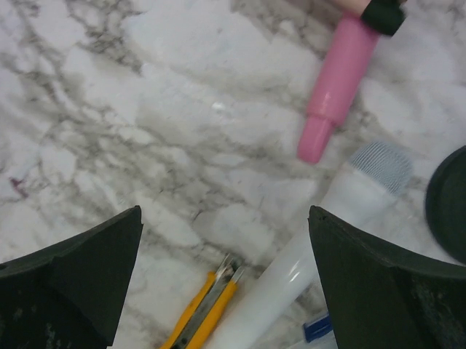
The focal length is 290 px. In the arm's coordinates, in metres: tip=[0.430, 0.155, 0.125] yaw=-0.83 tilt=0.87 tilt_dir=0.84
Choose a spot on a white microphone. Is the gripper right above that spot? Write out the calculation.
White microphone: at (368, 185)
Going straight down, the gripper lands at: (244, 197)
Offset right in the image ≈ 0.091 m
Offset up in the image ≈ 0.012 m
Image right, in the arm's axes = (cos(yaw), sin(yaw)) = (cos(-0.83), sin(-0.83)) = (0.675, -0.738)
Image up, in the arm's axes = (-sin(yaw), cos(yaw)) = (0.738, 0.675)
Move = offset right · image right + offset up · image up = 0.091 · (0.675, -0.738) + 0.012 · (0.738, 0.675) = (0.070, -0.059) m
Target = tip + move = (0.430, 0.155) + (0.070, -0.059) = (0.500, 0.096) m
Length of the move = √(0.070² + (-0.059)²) = 0.092 m
Lined up (within 0.02 m)? 0.092 ≥ 0.02, so no
